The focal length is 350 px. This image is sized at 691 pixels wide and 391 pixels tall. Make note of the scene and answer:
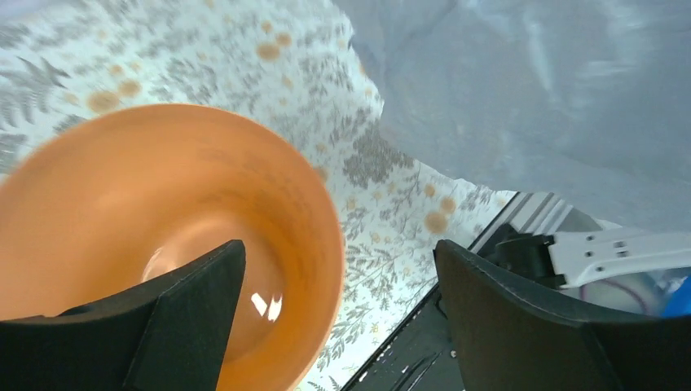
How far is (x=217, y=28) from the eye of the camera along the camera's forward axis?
1.924ft

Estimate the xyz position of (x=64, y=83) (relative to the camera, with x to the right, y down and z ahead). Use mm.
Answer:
(-403, -165, 494)

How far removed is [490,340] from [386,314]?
0.42 m

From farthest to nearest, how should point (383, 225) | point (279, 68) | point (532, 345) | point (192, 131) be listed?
1. point (279, 68)
2. point (383, 225)
3. point (192, 131)
4. point (532, 345)

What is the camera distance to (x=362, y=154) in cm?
57.2

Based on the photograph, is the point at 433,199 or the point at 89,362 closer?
the point at 89,362

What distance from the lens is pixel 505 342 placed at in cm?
8.6

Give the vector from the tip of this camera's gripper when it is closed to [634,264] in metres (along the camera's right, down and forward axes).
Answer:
(0.302, 0.049, 0.212)

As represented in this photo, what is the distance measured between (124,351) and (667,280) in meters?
0.83

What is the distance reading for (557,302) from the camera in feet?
0.26

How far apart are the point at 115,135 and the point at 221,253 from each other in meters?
0.19

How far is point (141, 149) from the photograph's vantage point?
0.28 meters

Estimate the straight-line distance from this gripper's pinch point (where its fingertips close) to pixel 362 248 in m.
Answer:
0.38

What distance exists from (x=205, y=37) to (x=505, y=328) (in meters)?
0.64

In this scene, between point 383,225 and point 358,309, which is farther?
point 383,225

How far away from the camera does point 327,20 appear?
2.131 ft

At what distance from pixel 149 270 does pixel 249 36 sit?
42.9 centimetres

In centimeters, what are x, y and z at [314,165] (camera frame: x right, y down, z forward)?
(-5.0, -5.2, 54.7)

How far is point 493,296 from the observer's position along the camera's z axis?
92 millimetres

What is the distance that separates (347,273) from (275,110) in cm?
28.1

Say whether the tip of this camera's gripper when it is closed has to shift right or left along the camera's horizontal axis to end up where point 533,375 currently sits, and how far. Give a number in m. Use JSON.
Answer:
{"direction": "right", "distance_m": 0.042}

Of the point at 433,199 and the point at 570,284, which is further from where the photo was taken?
the point at 433,199

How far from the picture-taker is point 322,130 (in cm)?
57.0

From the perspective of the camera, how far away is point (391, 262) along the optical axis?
1.717ft

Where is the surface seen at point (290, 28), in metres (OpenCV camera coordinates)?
(-0.102, -0.307, 0.624)

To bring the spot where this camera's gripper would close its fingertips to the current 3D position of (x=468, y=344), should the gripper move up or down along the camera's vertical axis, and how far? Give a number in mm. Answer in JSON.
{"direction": "down", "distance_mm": 28}

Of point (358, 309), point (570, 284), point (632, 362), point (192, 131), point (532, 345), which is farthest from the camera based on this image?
point (358, 309)
